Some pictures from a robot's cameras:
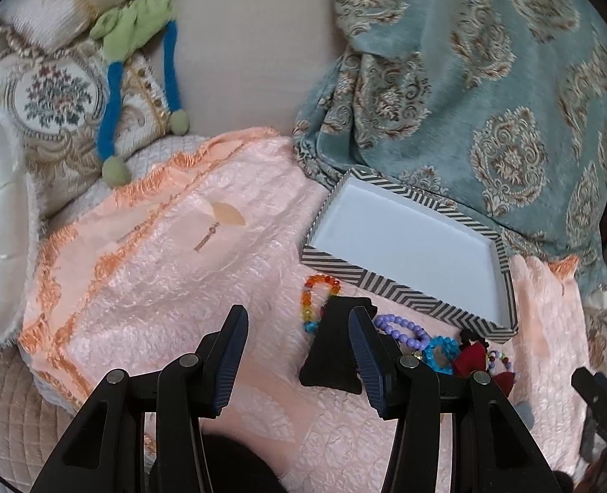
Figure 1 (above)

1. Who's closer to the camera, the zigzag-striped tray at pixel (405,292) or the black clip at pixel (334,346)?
the black clip
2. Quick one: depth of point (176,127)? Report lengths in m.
0.61 meters
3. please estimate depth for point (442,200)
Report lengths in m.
0.46 meters
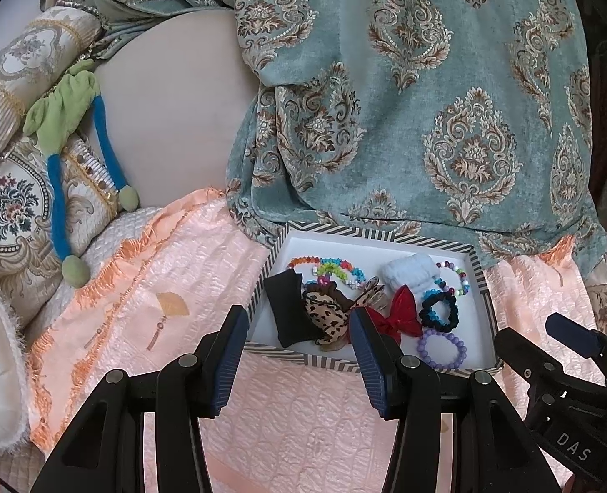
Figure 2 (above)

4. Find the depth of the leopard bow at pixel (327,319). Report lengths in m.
0.29 meters
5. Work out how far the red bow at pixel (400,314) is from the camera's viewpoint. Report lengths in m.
0.30 meters
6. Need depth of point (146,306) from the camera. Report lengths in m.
0.34 meters
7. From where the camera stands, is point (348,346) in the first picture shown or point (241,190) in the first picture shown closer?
point (348,346) in the first picture shown
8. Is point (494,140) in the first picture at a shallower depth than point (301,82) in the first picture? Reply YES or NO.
YES
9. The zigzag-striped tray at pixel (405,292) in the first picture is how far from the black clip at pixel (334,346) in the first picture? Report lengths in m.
0.12 meters
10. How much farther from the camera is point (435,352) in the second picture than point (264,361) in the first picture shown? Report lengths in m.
0.05 meters
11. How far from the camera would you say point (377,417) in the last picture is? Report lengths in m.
0.22 meters
